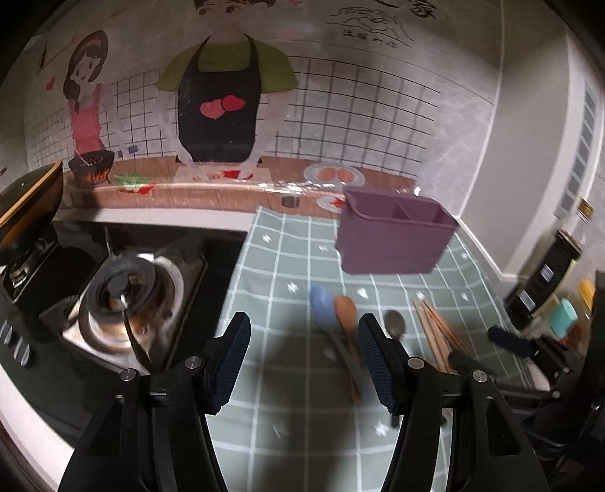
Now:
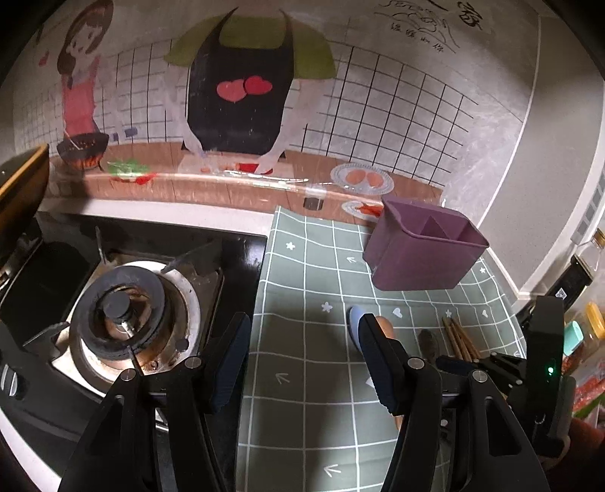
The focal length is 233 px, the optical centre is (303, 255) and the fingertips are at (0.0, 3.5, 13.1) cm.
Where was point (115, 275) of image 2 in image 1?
[119, 263]
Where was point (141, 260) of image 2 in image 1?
[141, 253]
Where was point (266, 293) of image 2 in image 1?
[240, 276]
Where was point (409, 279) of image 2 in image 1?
[379, 264]
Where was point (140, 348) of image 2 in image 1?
[132, 313]
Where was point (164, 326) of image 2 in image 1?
[154, 300]
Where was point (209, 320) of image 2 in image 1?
[190, 296]
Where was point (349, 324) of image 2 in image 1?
[312, 303]
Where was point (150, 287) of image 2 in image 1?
[145, 271]
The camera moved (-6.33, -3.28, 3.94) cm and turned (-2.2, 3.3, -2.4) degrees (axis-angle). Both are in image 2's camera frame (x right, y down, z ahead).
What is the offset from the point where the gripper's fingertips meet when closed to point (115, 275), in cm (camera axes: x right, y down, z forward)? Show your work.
Same point in image 1: (119, 263)
Lens distortion: too large to triangulate
Depth ≈ 20.7 cm
Right of the camera ≈ -22.2 cm
Down from the camera ≈ 2.3 cm
From the fingertips = (right, down, depth) − fingertips = (-22.2, 2.3, 20.7) − (0.0, 3.5, 13.1) = (-22.2, -1.2, 7.6) cm
Would closing now pinch that exact spot? no
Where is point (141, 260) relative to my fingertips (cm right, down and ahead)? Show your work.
Same point in image 1: (141, 253)
Lens distortion: too large to triangulate
Depth ≈ 26.3 cm
Right of the camera ≈ -22.2 cm
Down from the camera ≈ 0.7 cm
From the fingertips = (right, down, depth) − fingertips = (-22.2, 0.7, 26.3) − (0.0, 3.5, 13.1) = (-22.2, -2.8, 13.2) cm
Would closing now pinch that exact spot? no
